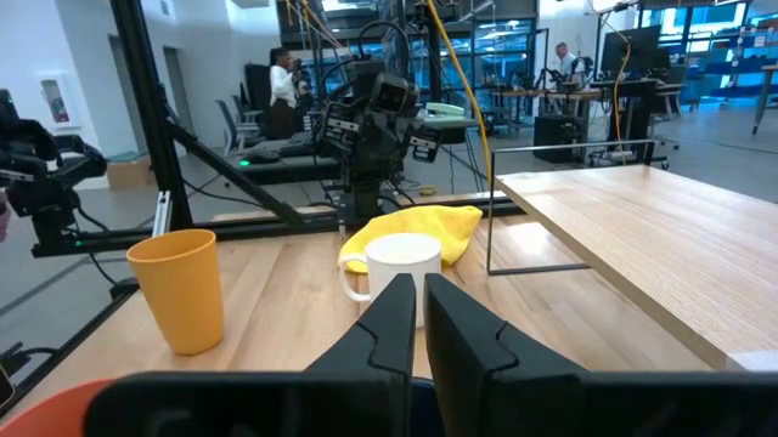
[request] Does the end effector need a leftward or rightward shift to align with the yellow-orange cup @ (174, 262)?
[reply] left
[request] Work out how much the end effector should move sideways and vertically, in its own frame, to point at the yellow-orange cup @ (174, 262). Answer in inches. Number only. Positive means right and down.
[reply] (-8.5, 4.6)
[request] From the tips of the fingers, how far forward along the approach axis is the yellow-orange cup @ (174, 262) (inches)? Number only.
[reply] 9.8
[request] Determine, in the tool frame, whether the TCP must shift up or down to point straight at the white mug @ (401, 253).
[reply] down
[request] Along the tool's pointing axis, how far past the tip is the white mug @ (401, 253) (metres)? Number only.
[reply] 0.301
